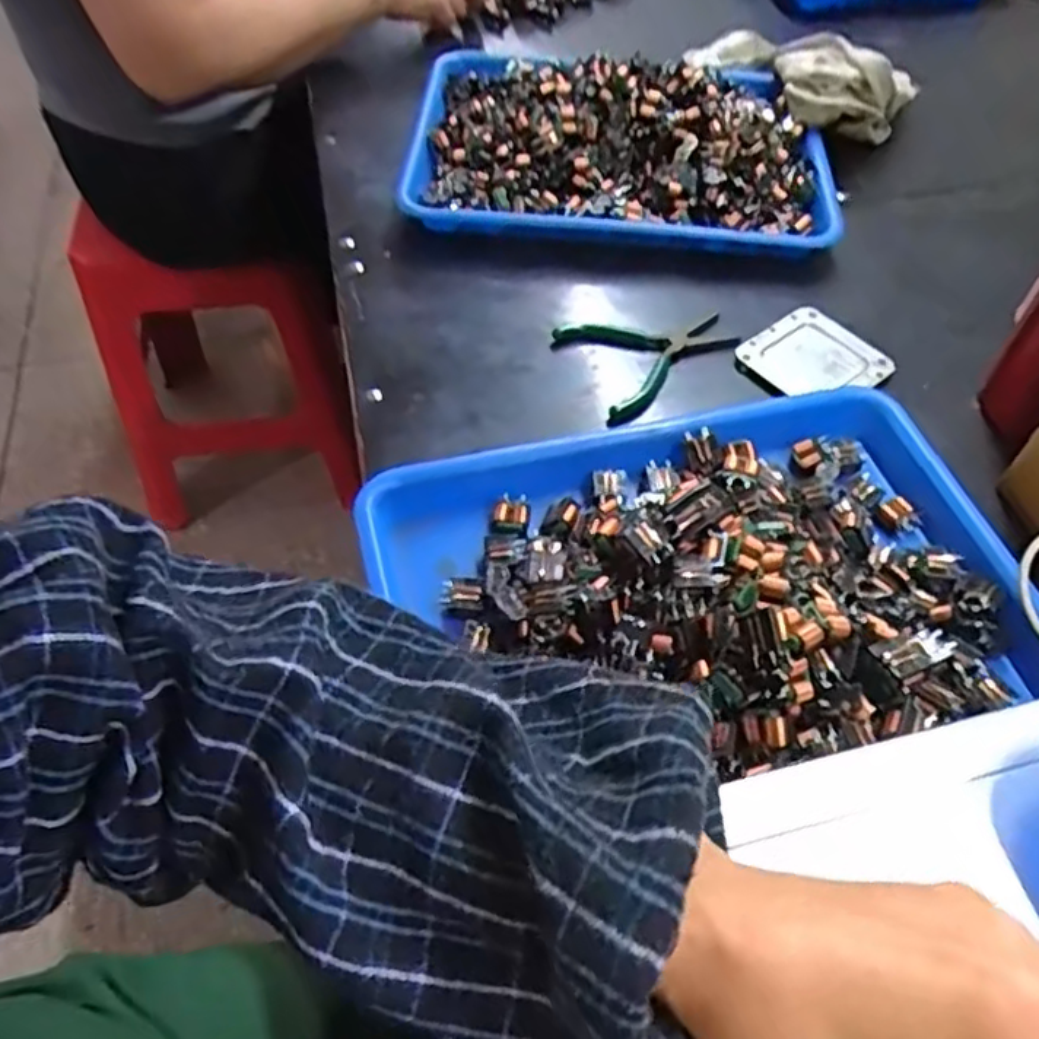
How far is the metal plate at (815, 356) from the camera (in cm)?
57.5
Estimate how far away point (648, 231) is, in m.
0.648
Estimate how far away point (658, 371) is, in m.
0.558
